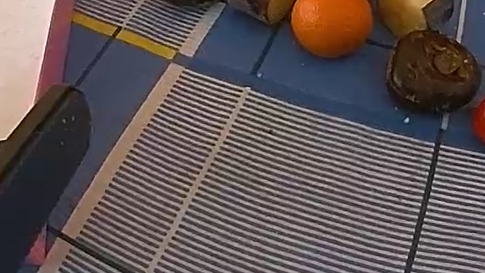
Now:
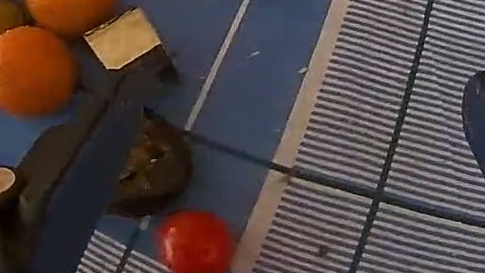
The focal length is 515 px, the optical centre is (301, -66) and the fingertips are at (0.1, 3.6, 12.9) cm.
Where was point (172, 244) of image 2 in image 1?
out of view
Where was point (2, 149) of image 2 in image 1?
[296, 88]
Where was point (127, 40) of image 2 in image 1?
out of view
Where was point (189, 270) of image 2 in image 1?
out of view
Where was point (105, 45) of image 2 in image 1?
out of view
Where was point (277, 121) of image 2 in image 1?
out of view
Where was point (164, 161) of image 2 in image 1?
[470, 65]
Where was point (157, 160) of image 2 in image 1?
[469, 62]
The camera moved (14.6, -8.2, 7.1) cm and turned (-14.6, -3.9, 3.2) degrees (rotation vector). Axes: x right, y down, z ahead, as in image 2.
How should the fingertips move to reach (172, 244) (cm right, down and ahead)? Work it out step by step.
Match in image 1: out of view, so can't triangulate
Estimated depth ~ 14.3 cm
Right of the camera ~ -4.2 cm
Down from the camera ~ 10.1 cm
From the fingertips = (right, down, depth) - fingertips = (-4.2, 10.1, 14.3) - (0.1, 3.6, 12.9) = (-4.3, 6.5, 1.4) cm
If I closed now, would that point be between the fingertips? no
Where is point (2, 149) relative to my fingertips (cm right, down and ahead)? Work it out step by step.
Match in image 1: (296, 88)
Lens distortion: too large to triangulate
Estimated depth ~ 18.2 cm
Right of the camera ~ -13.0 cm
Down from the camera ~ 9.3 cm
From the fingertips = (right, down, depth) - fingertips = (-13.0, 9.3, 18.2) - (0.1, 3.6, 12.9) = (-13.1, 5.7, 5.3) cm
If I closed now, would that point be between the fingertips? no
